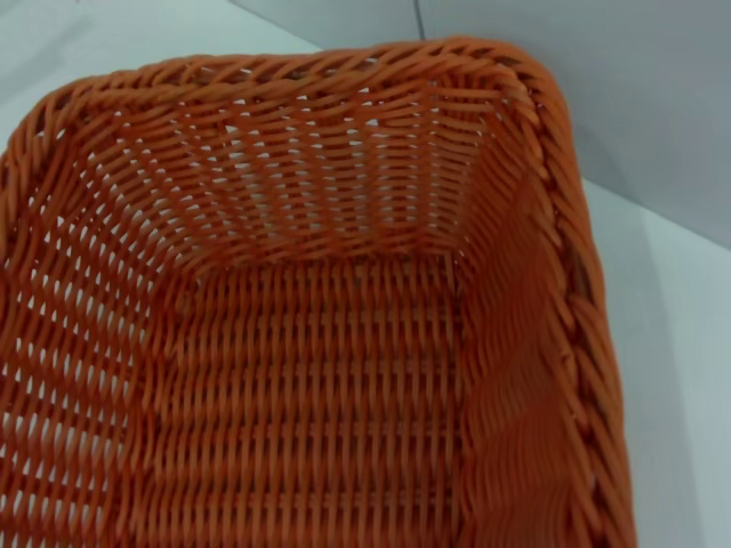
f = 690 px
hey which is further back, point x=58, y=104 or point x=591, y=191
Answer: point x=591, y=191
Is point x=197, y=247 less than 18 inches out from the lens? Yes or no?
Answer: yes
What's the distance from my viewpoint to point x=176, y=308? In inches, please. Roughly is fine.
Answer: 13
From point x=58, y=104, how far is point x=150, y=320? In inches, please. Roughly is fine.
Answer: 4
how far apart point x=15, y=172 and point x=176, y=308
In inches, please. Roughly is fine.
Answer: 4
